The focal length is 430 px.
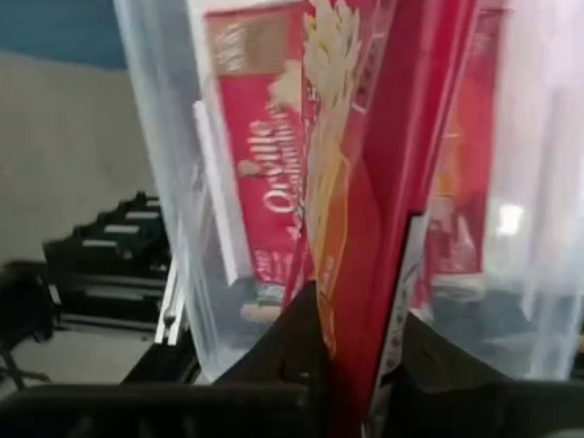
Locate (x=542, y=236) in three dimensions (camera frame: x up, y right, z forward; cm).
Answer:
(-1.3, 18.4, 31.3)

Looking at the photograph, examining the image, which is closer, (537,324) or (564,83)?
(564,83)

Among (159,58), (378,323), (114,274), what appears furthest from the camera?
(114,274)

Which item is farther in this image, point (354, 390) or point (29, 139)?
point (29, 139)

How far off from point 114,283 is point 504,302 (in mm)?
363

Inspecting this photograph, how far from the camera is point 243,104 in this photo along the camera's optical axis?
0.736 feet

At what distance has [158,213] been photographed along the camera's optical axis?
53.3 centimetres

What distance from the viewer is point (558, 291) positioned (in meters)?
0.325

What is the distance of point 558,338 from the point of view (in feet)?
1.089

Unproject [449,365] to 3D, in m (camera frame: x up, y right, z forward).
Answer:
(-0.022, 0.023, 0.063)

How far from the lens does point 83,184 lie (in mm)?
1327

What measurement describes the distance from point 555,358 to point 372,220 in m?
0.353

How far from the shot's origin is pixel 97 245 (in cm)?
46.6

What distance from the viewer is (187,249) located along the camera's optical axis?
0.219 metres

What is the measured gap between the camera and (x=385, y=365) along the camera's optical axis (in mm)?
65

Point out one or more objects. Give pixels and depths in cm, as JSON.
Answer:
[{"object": "red popcorn bag", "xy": [377, 142], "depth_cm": 6.3}]

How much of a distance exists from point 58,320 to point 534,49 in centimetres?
51.3

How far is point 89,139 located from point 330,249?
4.391 feet
